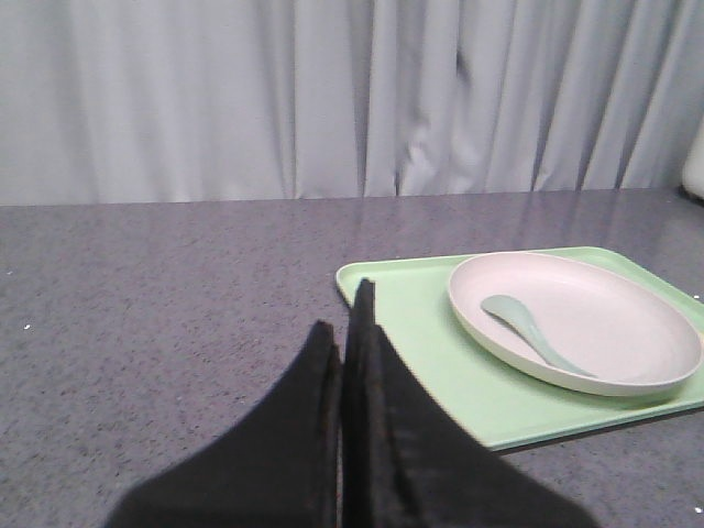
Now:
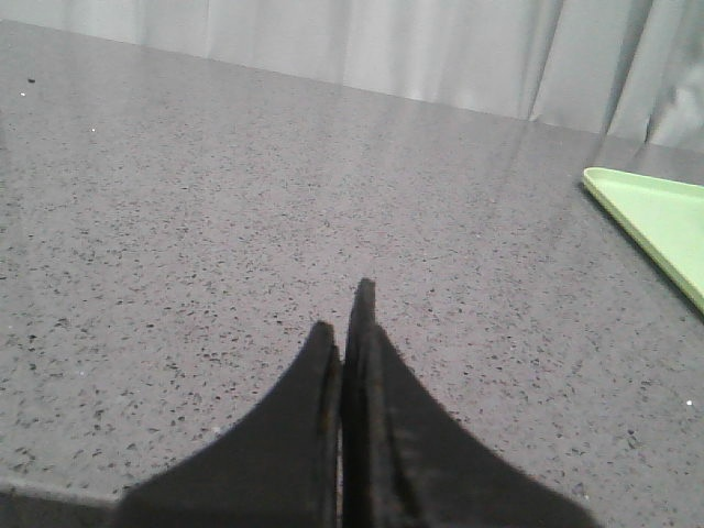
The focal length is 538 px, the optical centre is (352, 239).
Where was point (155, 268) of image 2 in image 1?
out of view
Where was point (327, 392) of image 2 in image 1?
on the gripper
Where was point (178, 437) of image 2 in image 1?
out of view
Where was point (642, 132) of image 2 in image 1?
[392, 188]
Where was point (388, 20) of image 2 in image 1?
[131, 134]
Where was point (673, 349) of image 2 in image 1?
hidden
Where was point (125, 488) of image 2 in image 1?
out of view
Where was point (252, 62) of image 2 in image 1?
out of view
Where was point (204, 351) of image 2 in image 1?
out of view
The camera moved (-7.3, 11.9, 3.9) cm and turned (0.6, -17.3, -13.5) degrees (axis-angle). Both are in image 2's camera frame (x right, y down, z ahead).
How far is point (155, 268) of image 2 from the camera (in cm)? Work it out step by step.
In image 1: out of view, so can't triangulate
Depth by eye ~ 26.2 cm
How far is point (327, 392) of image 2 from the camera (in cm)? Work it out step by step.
In image 1: it moves with the camera, so can't triangulate
Depth by eye ~ 9.2 cm
